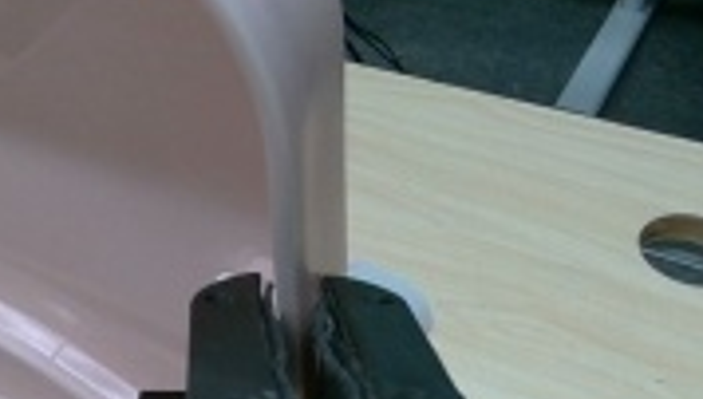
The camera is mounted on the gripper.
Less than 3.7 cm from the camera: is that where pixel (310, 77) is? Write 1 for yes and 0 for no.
0
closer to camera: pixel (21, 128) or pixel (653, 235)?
Pixel (21, 128).
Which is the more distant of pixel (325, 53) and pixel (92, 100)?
Pixel (92, 100).
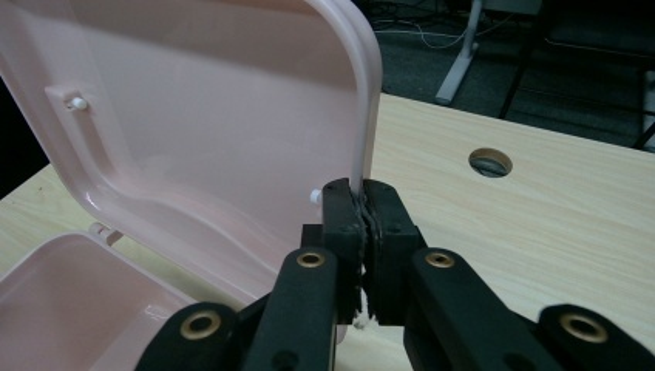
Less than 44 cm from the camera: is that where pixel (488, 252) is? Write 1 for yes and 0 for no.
1
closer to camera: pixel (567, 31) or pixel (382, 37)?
Pixel (567, 31).
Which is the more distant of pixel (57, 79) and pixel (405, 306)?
Pixel (57, 79).
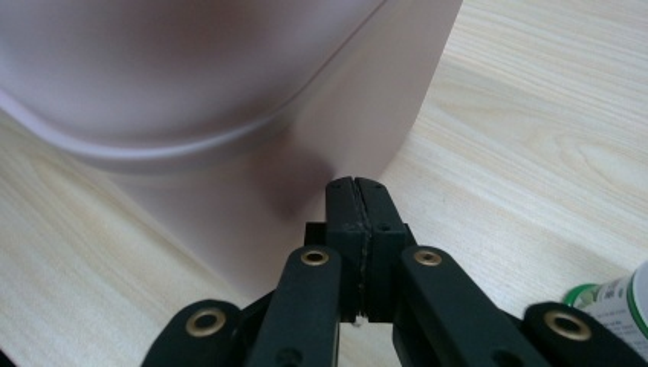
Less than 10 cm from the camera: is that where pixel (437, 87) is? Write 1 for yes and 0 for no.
0
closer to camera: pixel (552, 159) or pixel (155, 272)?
Pixel (155, 272).
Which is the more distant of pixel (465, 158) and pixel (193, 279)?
Pixel (465, 158).
